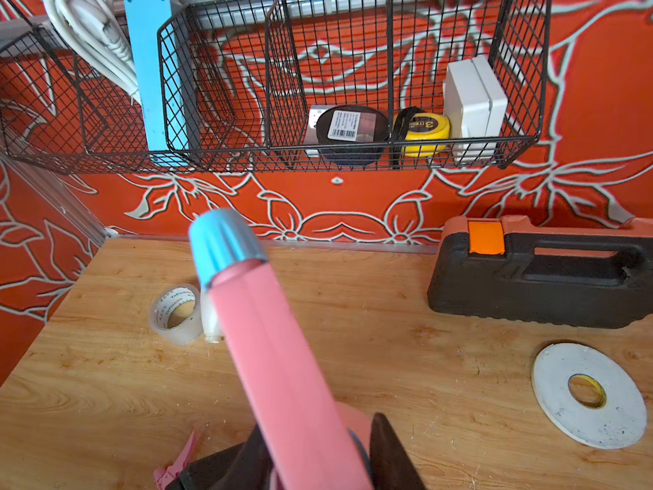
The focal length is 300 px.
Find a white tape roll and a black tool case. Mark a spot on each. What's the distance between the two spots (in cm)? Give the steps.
White tape roll: at (182, 294), depth ≈ 56.3 cm
Black tool case: at (512, 270), depth ≈ 33.8 cm
Offset in the image plane ≈ 48.1 cm
Depth offset = 56.3 − 33.8 = 22.5 cm
Total distance = √(offset in the image plane² + depth offset²) = √(48.1² + 22.5²) = 53.1 cm
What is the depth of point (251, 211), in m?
0.611
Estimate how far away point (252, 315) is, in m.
0.071
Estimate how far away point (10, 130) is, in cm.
55.3
